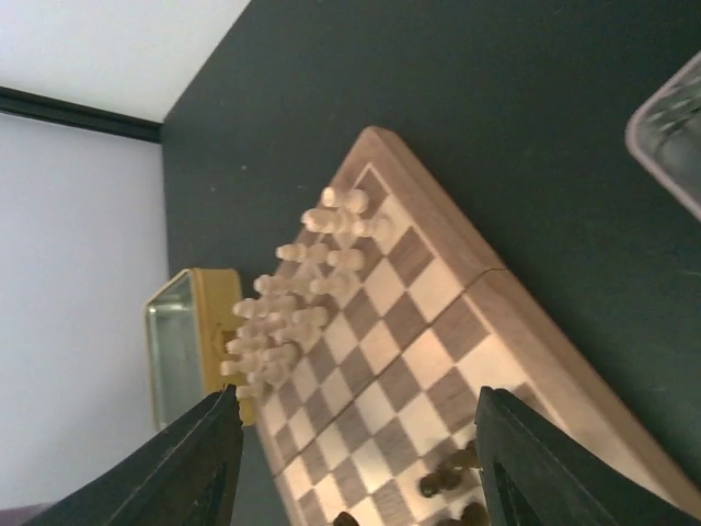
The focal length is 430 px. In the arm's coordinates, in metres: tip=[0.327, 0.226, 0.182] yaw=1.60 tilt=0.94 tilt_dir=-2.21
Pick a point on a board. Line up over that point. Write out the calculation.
Board: pixel (434, 323)
Going straight down, the gripper lands at: (613, 346)
Gap right in the image: about -0.091 m
Gap up in the image: about 0.009 m
Image right, in the arm's axes = (cos(yaw), sin(yaw)) = (cos(1.60), sin(1.60)) = (-0.029, 1.000)
Image up, in the arm's axes = (-sin(yaw), cos(yaw)) = (-1.000, -0.029)
Move = gap right * image right + gap up * image up = -0.091 * (-0.029, 1.000) + 0.009 * (-1.000, -0.029) = (-0.006, -0.091) m
Target = tip + move = (0.327, 0.226) + (-0.006, -0.091) = (0.321, 0.135) m
Length of the move = sqrt((-0.006)^2 + (-0.091)^2) = 0.091 m
Lined up already (within 0.02 m)? 0.091 >= 0.02, so no
